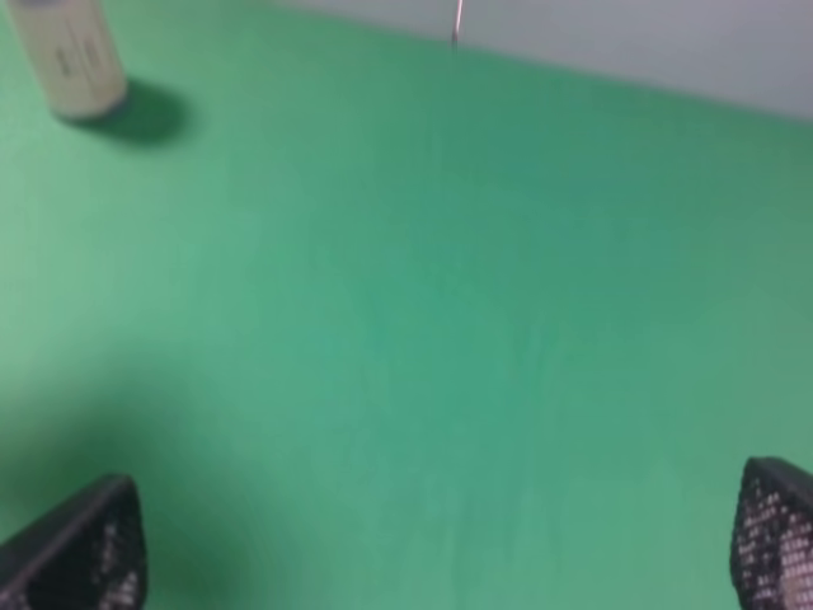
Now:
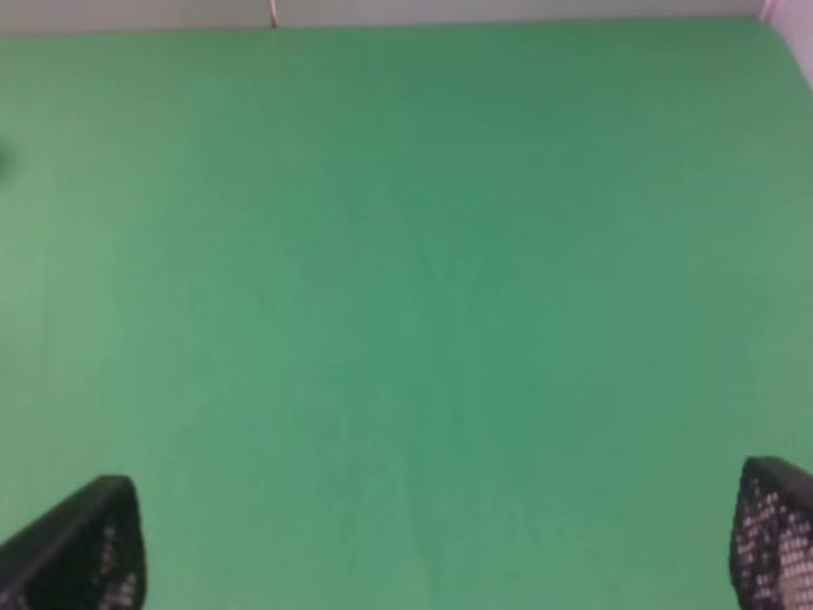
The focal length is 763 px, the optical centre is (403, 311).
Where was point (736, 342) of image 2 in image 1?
hidden
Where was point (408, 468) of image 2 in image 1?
[460, 504]
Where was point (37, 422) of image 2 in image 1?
[174, 371]
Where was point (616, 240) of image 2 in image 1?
[706, 347]
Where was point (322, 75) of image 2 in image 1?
[483, 106]
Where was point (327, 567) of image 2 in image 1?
[373, 568]
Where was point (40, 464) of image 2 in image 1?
[169, 408]
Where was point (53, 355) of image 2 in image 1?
[198, 315]
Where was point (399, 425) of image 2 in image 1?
[463, 463]
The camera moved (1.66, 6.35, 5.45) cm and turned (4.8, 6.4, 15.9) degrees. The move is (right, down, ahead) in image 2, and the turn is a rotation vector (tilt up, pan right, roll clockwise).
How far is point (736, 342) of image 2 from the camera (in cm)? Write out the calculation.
In image 1: hidden, so can't triangulate
Depth ≈ 43.3 cm
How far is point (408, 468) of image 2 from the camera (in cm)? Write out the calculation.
In image 1: (460, 504)
Lens distortion: small
Without the rotation = (460, 504) rotated by (-4.8, -6.4, -15.9) degrees = (437, 560)
Shift in y = 560 - 468 = 92 px
Pixels from centre = 560 - 311 = 249 px
Depth = (focal length * move down - pixels from centre * move ahead) / shift = (763 * 6.35 - 249 * 5.45) / 92 = (4845.05 - 1357.05) / 92 = 3488 / 92 = 37.9 cm
